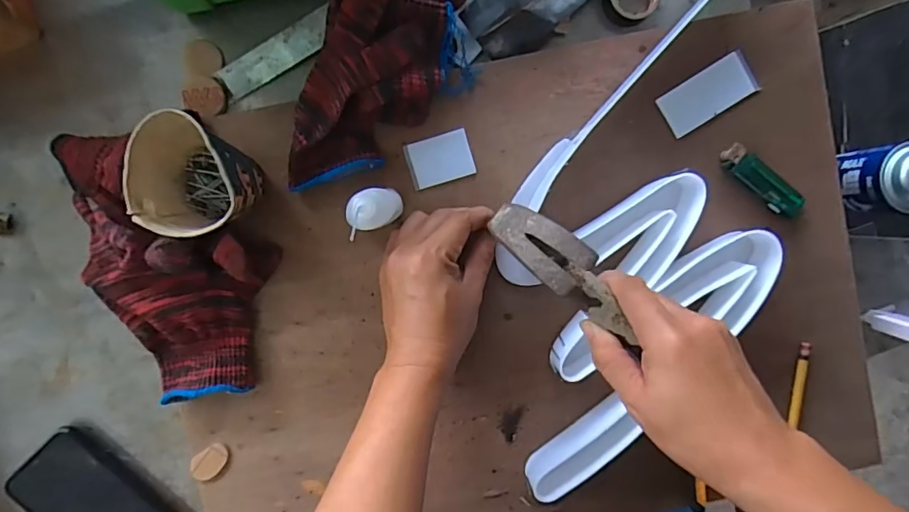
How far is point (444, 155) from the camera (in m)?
0.445
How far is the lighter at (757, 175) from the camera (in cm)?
45.3
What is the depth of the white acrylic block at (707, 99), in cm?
44.9
